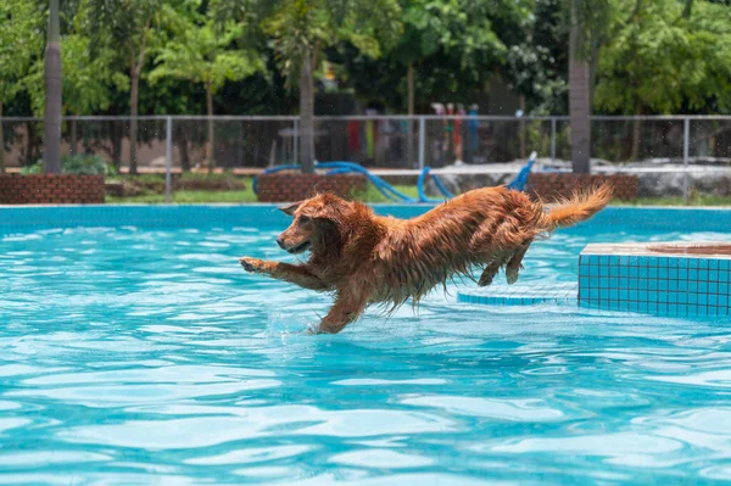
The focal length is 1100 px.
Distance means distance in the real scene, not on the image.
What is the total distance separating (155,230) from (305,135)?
4.48 metres

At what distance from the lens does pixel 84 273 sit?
10.5 meters

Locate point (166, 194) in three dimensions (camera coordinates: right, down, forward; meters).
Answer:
(-3.30, -0.81, 18.25)

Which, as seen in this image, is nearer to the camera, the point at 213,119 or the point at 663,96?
the point at 213,119

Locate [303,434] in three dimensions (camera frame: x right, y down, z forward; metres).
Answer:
(-0.26, 0.81, 4.67)

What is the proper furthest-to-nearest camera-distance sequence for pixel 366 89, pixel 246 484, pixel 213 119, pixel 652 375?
pixel 366 89 > pixel 213 119 > pixel 652 375 > pixel 246 484

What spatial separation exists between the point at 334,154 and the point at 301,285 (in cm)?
1420

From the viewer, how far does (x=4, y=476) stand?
4.04 m

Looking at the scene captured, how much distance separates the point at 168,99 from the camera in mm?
29906

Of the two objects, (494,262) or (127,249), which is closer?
(494,262)

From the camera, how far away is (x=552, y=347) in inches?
267

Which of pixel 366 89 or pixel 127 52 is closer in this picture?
pixel 127 52

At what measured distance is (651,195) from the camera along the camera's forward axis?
18.8 m

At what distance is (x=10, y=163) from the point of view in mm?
18703

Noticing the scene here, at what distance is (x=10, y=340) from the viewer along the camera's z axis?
6.90 metres

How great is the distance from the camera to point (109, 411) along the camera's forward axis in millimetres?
5062

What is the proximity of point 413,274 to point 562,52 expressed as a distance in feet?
87.9

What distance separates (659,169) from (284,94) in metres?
14.9

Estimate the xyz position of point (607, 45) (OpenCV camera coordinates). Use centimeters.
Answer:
(548, -447, 2495)

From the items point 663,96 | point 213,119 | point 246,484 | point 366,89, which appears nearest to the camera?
point 246,484

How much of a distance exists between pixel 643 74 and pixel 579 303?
733 inches

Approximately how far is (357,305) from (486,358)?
2.80 ft

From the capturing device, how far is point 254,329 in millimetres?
7430
